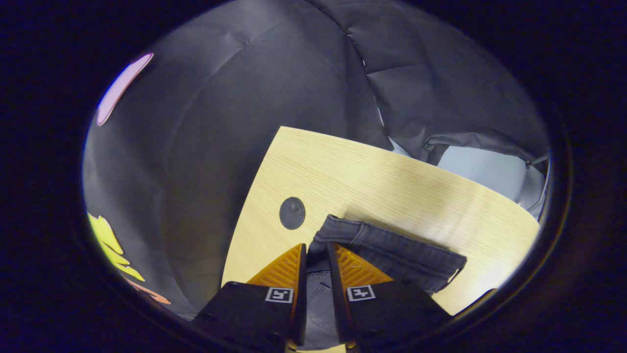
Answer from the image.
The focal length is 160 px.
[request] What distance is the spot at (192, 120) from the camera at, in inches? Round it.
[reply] 7 in
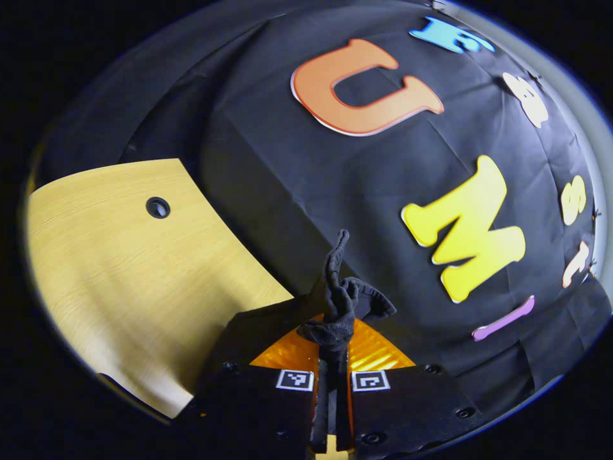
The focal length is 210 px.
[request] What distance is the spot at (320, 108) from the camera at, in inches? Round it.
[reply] 14 in
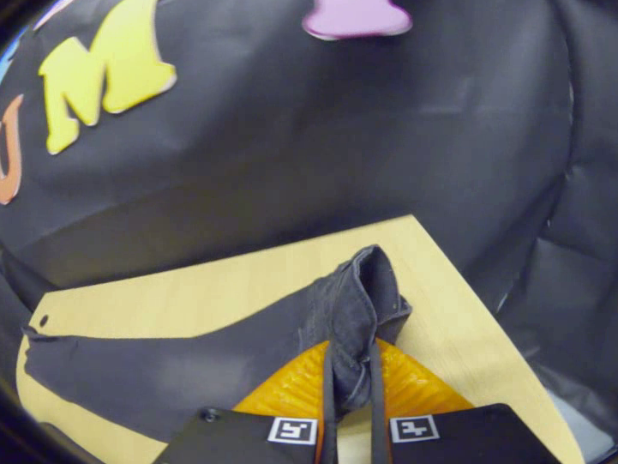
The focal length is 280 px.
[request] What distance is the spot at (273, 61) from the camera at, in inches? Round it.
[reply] 13 in
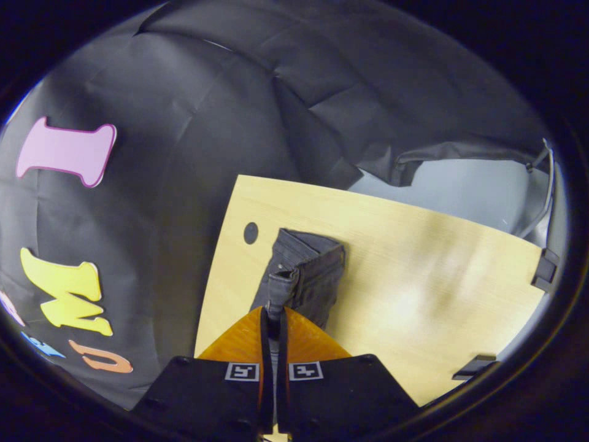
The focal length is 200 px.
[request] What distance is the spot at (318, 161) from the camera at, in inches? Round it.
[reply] 33 in
